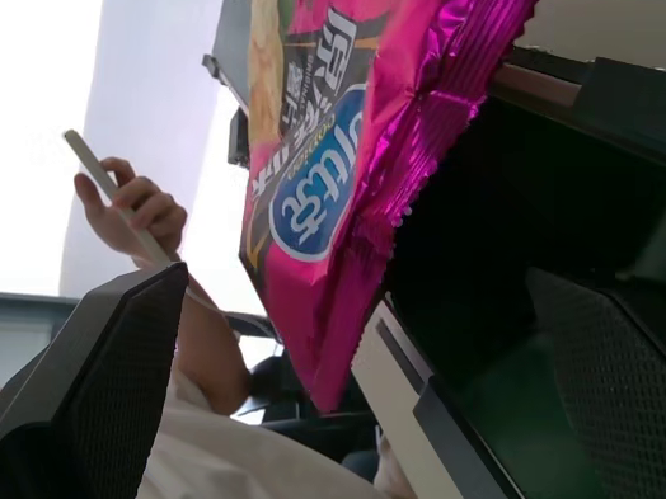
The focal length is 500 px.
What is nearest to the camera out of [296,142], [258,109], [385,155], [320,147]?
[385,155]

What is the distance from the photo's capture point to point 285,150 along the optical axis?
15.2 centimetres

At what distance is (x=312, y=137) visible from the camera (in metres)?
0.130

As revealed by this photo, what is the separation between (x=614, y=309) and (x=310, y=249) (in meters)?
0.064

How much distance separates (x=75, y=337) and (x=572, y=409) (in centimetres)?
8.1

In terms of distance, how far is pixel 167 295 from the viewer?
91mm

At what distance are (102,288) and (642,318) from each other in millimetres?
82

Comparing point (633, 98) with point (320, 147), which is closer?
point (633, 98)

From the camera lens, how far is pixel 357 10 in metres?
0.106

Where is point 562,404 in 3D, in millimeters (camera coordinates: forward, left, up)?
(99, -44, -30)

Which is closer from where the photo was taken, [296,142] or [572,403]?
[572,403]

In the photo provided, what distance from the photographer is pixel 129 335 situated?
74 millimetres

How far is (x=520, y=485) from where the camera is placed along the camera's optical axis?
4.08 inches

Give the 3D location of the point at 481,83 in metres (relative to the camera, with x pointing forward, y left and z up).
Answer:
(0.079, -0.023, 0.027)

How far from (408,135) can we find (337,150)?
29 mm

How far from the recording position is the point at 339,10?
118 mm

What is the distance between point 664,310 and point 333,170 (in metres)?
0.065

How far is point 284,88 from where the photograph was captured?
0.528ft

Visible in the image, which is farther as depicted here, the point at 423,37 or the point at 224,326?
the point at 224,326

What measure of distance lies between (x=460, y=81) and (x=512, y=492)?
3.20 inches

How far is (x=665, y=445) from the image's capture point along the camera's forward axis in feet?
0.219

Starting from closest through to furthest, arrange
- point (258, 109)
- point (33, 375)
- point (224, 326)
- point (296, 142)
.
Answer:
point (33, 375), point (296, 142), point (258, 109), point (224, 326)

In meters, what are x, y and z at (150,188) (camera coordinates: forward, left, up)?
(0.526, 0.197, 0.066)
